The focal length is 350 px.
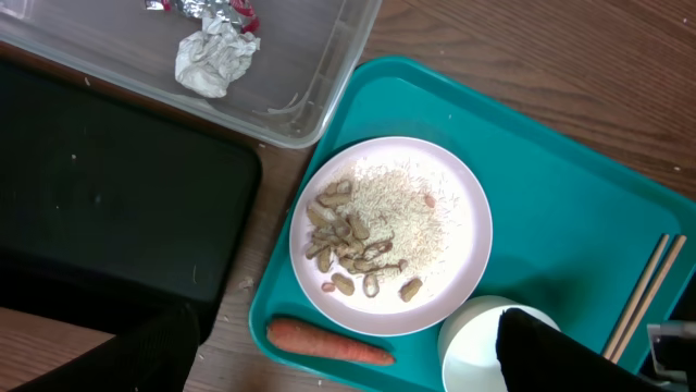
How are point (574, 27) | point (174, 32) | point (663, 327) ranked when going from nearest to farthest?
point (663, 327), point (174, 32), point (574, 27)

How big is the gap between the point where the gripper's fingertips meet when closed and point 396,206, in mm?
232

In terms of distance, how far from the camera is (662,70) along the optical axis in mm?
345

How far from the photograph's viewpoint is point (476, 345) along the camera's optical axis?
1.186 feet

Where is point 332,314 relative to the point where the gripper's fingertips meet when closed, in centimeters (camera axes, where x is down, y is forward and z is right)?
(7.5, 23.2, -1.5)

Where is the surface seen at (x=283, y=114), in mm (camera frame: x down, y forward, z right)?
(-72, 310, -58)

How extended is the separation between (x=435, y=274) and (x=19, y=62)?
1.323 feet

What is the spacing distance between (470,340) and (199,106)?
331 millimetres

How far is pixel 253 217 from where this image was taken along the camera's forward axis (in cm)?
32.5

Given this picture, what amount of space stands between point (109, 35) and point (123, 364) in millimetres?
316

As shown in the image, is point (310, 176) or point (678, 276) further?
point (678, 276)

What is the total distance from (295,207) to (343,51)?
0.142 metres

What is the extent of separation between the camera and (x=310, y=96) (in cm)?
31.0

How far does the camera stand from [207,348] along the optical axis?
1.118 feet

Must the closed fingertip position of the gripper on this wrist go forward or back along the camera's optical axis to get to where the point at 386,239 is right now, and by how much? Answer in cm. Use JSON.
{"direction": "forward", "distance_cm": 22.3}

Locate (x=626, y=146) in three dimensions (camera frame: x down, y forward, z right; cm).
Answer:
(-5.1, 35.4, 28.1)

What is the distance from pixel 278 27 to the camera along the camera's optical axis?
0.300 m

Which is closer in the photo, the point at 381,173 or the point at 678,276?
the point at 381,173

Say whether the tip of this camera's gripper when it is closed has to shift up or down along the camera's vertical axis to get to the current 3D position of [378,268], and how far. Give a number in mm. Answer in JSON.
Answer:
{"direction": "down", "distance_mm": 33}

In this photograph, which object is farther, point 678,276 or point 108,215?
point 678,276

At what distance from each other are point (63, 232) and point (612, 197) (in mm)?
525

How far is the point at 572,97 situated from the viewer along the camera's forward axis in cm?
34.0

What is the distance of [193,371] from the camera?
0.343 m

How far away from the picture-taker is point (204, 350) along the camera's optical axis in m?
0.341

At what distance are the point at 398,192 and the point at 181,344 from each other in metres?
0.256

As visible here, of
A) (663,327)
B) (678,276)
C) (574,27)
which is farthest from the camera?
(678,276)

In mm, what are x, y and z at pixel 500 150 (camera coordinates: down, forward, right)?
(-44, 338, 146)
